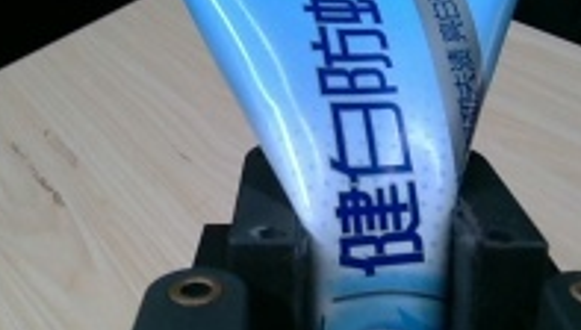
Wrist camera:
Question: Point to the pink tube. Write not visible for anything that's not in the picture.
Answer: not visible

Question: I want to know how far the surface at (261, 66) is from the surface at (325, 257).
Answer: I'd say 2.7 cm.

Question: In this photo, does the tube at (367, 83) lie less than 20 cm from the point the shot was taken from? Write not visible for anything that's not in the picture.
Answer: Yes

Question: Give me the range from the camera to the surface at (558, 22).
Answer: Somewhere near 140.1 cm.

